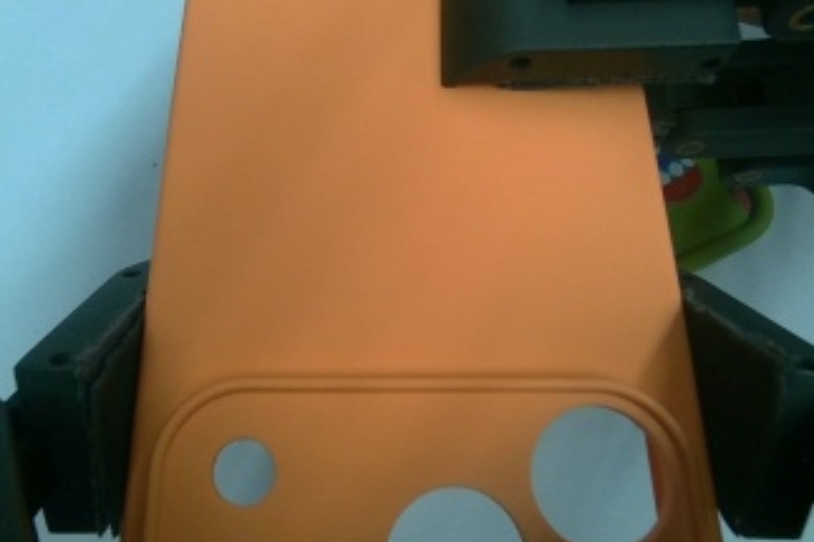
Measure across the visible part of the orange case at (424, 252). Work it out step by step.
Real size ≈ 6.9 cm
Edge pixels: (154, 252), (671, 252)
Apparent size = 671 − 154 = 517 px
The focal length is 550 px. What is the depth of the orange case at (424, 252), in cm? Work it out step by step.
Depth = focal length × real size / apparent size = 550 × 6.9 / 517 = 7.3 cm
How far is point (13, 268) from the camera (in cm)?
16.4
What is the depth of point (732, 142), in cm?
10.5
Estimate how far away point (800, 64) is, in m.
0.103
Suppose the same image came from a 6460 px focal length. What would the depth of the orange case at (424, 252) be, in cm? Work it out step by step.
Depth = focal length × real size / apparent size = 6460 × 6.9 / 517 = 86.2 cm
